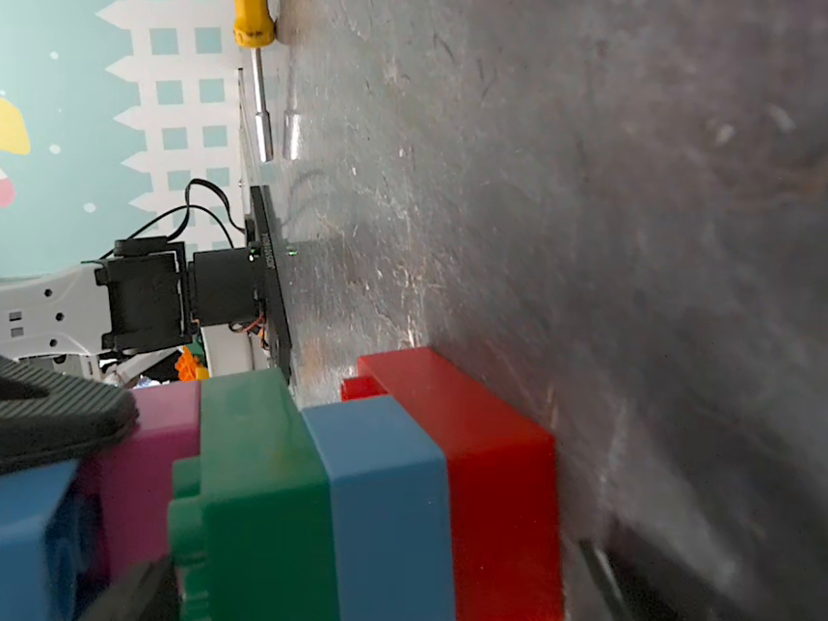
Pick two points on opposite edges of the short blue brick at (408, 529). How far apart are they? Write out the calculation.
Actual size ≈ 1.9 cm
Edge pixels: (334, 542), (449, 523)
Size in the image = √((449 - 334)² + (542 - 523)²) = 117 px
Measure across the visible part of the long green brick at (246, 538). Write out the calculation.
Actual size ≈ 2.4 cm
Edge pixels: (170, 546), (331, 530)
Size in the image = √((331 - 170)² + (546 - 530)²) = 162 px
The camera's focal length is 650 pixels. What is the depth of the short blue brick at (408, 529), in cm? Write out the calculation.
Depth = focal length · actual size / size in the image = 650 · 1.9 / 117 = 10.6 cm
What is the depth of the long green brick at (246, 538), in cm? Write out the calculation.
Depth = focal length · actual size / size in the image = 650 · 2.4 / 162 = 9.6 cm
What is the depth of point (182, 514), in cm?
10.0
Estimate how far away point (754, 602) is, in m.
0.069
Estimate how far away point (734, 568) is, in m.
0.072
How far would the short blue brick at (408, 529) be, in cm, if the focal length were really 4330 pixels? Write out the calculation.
Depth = focal length · actual size / size in the image = 4330 · 1.9 / 117 = 70.3 cm
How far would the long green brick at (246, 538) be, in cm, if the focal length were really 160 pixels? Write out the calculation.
Depth = focal length · actual size / size in the image = 160 · 2.4 / 162 = 2.4 cm
